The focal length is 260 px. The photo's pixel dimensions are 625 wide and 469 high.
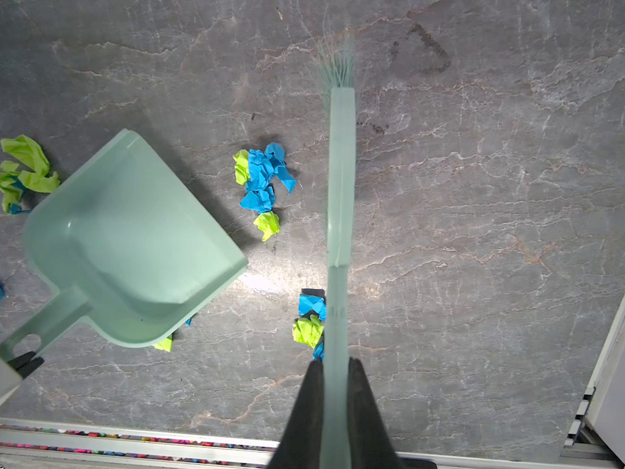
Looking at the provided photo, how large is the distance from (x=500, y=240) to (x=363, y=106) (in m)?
0.174

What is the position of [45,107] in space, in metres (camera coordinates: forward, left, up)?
(0.250, 0.235, 0.106)

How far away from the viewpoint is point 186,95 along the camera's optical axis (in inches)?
9.15

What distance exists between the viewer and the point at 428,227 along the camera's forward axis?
0.793 ft

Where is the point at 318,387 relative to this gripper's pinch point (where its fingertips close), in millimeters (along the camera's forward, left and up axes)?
(-17, 4, 5)

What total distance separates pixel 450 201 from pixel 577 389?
25.9 cm

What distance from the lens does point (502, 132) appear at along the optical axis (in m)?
0.211

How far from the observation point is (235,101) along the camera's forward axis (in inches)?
9.03

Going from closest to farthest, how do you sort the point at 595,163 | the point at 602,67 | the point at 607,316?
the point at 602,67 → the point at 595,163 → the point at 607,316

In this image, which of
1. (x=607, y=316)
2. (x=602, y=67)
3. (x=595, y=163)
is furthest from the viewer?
(x=607, y=316)

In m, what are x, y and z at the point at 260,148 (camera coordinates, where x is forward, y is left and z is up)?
(0.239, 0.045, 0.073)

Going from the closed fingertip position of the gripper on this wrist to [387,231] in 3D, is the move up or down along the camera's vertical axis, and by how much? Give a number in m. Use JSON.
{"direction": "up", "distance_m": 0.050}

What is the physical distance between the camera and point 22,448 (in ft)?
1.296

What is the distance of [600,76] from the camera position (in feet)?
0.625

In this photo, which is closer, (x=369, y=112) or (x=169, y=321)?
(x=369, y=112)

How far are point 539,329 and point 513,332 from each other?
0.026m

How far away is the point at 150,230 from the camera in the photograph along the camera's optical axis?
0.848 ft

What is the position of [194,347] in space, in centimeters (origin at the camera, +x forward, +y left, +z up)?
(31.1, 13.1, -11.8)

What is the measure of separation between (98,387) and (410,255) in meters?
0.396

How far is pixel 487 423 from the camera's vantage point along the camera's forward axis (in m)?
0.302

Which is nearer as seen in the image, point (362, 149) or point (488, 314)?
point (362, 149)

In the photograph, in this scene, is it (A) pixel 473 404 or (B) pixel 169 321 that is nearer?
(B) pixel 169 321

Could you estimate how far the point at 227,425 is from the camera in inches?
13.45

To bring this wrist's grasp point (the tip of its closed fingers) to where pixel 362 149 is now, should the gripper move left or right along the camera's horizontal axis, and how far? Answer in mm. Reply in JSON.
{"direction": "right", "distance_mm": 39}

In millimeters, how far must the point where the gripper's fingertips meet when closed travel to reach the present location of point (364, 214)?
169

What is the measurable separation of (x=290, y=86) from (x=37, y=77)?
220mm
